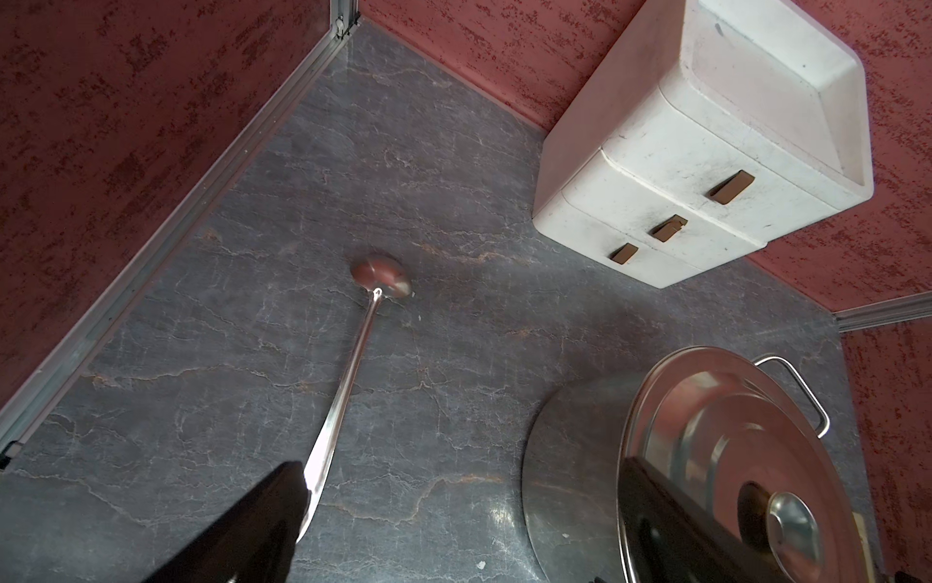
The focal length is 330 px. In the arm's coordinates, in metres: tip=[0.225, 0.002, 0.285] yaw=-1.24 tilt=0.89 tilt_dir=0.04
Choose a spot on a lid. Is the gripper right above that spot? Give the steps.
Lid: at (716, 428)
Going straight down, the gripper lands at: (371, 439)
Offset right in the image ≈ 0.255 m
Offset up in the image ≈ 0.011 m
Image right, in the arm's axes = (cos(yaw), sin(yaw)) = (cos(-1.24), sin(-1.24)) = (0.325, -0.946)
Image up, in the arm's axes = (-sin(yaw), cos(yaw)) = (0.946, 0.325)
Move = offset right * image right + offset up * image up = 0.255 * (0.325, -0.946) + 0.011 * (0.946, 0.325) = (0.093, -0.238) m
New position = tip + move = (0.225, 0.002) + (0.093, -0.238) = (0.318, -0.236) m
Length of the move = sqrt(0.093^2 + (-0.238)^2) = 0.256 m
Lined up (within 0.02 m)? 0.256 >= 0.02, so no
